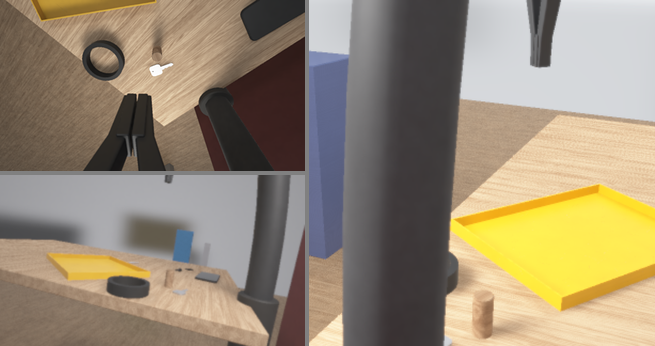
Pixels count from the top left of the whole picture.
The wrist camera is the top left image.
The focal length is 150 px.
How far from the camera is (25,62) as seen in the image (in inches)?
51.72

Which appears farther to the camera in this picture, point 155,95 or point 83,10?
point 155,95

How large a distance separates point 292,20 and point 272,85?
43.0 cm

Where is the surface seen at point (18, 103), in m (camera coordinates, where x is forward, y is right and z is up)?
(1.558, -1.386, -0.190)

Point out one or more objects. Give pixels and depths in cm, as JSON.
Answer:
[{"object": "key", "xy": [158, 69], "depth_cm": 37.7}, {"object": "cylinder", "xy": [157, 54], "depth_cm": 31.2}, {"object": "phone", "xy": [269, 16], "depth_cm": 30.4}]

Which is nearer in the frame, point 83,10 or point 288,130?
point 83,10

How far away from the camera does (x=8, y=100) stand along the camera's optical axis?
5.047 feet

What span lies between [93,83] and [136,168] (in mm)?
1406

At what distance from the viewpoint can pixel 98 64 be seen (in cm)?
37.9

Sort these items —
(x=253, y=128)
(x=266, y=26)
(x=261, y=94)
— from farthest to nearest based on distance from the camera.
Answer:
(x=261, y=94) → (x=253, y=128) → (x=266, y=26)

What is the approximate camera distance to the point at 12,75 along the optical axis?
1382 millimetres

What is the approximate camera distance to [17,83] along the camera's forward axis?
1.429m

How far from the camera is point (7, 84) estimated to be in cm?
143.6

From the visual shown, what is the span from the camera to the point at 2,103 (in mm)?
1563

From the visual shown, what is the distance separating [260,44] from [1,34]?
1.697m

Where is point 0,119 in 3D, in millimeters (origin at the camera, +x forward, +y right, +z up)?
(1680, -1691, -374)

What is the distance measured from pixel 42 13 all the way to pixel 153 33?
236 millimetres

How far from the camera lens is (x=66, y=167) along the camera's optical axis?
2.147 meters
